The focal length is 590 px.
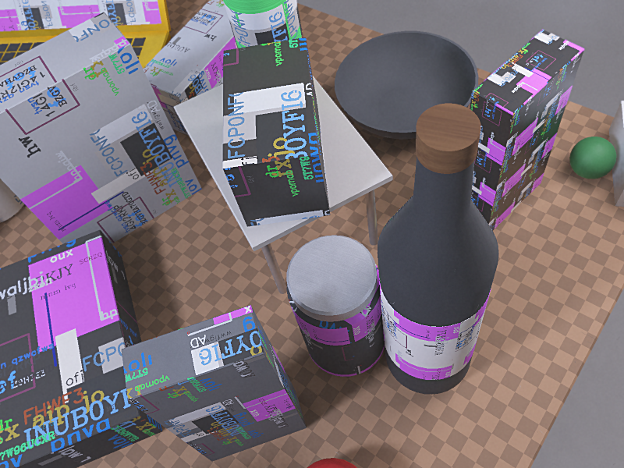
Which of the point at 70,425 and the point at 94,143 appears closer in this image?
the point at 70,425

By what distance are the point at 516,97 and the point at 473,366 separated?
0.764ft

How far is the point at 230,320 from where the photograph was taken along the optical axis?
1.211 ft

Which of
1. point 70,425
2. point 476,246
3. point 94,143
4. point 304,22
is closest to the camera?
point 476,246

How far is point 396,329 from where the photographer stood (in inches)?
16.55

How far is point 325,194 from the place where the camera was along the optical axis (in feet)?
1.477

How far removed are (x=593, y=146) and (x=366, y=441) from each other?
0.357 metres

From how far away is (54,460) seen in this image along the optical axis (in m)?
0.487

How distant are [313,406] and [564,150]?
378 millimetres

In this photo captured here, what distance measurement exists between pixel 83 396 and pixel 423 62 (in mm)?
515

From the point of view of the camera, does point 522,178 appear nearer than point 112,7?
Yes

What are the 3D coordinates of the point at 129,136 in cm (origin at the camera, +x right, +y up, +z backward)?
(-17.4, 9.2, -55.6)

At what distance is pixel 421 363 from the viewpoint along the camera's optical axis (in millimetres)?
448

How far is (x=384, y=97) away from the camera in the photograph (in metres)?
0.697

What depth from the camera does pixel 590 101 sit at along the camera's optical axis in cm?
155.4

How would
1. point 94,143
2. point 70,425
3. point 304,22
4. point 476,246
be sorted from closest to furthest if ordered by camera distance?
point 476,246 < point 70,425 < point 94,143 < point 304,22

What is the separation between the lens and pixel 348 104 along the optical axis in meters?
0.670

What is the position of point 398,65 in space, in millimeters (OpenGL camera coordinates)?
(105, 204, -708)

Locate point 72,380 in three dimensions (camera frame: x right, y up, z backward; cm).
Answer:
(-20.5, -12.5, -50.3)

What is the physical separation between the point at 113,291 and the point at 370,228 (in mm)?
250

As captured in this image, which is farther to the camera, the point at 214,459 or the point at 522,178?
the point at 522,178

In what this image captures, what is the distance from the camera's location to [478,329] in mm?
432

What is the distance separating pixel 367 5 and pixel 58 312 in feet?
5.298
